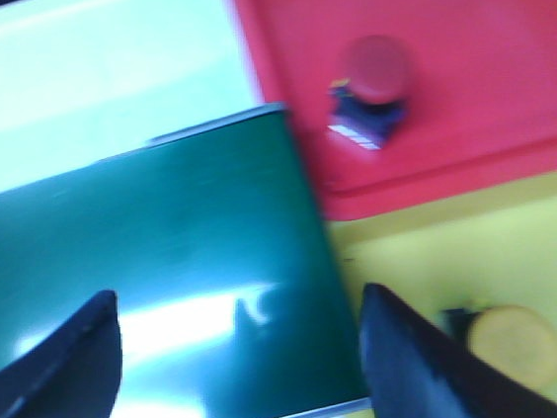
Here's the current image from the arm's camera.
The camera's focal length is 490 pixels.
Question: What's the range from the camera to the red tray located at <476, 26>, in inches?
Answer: About 13.5 inches from the camera.

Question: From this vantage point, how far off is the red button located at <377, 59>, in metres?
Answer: About 0.261 metres from the camera.

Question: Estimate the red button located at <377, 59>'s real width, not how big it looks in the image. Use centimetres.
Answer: About 3.3 centimetres across.

